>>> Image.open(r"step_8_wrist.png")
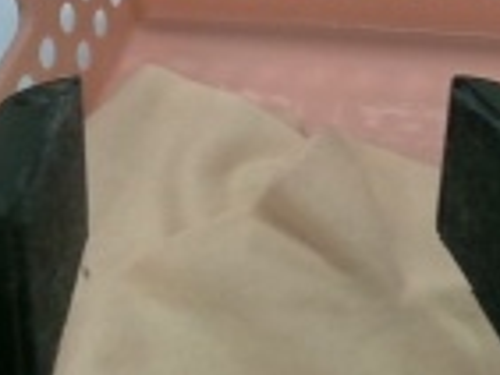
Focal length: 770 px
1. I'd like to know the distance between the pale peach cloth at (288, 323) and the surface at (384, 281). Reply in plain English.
Estimated: 2.5 centimeters.
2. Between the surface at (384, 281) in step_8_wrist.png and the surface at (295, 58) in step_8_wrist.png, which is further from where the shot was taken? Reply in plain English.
That would be the surface at (295, 58) in step_8_wrist.png.
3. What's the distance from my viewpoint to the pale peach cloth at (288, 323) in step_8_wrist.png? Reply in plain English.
It's 18.4 centimeters away.
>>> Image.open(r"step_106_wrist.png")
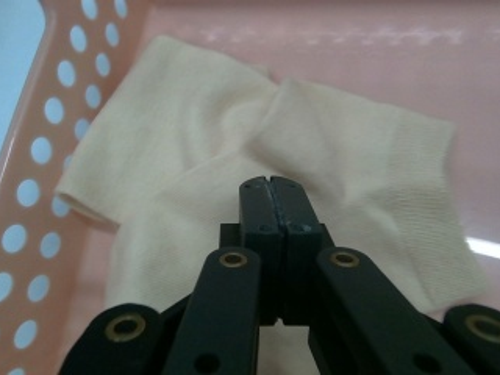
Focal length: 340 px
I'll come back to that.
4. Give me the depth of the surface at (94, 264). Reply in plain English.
13.4 centimeters from the camera.
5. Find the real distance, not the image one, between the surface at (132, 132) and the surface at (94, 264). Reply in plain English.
Looks like 5.5 centimeters.
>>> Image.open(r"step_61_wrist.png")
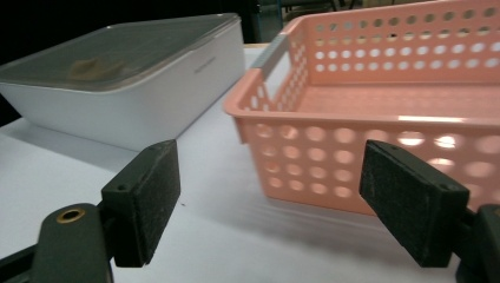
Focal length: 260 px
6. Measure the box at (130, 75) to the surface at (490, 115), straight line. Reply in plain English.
32.2 centimeters
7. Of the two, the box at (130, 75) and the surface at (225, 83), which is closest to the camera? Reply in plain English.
Looks like the box at (130, 75).
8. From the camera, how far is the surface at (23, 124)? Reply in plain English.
Estimated at 40.3 centimeters.
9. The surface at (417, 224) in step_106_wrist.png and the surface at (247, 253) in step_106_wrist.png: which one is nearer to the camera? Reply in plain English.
The surface at (247, 253) in step_106_wrist.png, by the look of it.
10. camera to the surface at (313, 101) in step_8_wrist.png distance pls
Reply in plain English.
Depth: 23.7 centimeters.
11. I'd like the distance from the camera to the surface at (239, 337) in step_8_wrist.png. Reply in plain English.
Depth: 18.4 centimeters.
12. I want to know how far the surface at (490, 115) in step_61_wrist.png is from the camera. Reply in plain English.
It's 22.2 centimeters away.
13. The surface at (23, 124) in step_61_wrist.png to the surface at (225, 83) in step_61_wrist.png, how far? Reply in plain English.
The distance is about 33.2 centimeters.
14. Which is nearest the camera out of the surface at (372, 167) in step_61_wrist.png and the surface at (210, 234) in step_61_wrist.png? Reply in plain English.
Looks like the surface at (372, 167) in step_61_wrist.png.
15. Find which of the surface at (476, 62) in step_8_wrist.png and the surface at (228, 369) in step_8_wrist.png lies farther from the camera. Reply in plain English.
The surface at (476, 62) in step_8_wrist.png.
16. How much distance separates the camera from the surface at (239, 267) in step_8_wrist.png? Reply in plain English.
Approximately 18.7 centimeters.
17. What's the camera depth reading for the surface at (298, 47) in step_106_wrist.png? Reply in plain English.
It's roughly 15.0 centimeters from the lens.
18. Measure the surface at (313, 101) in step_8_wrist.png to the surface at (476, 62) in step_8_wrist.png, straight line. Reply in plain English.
Close to 5.2 centimeters.
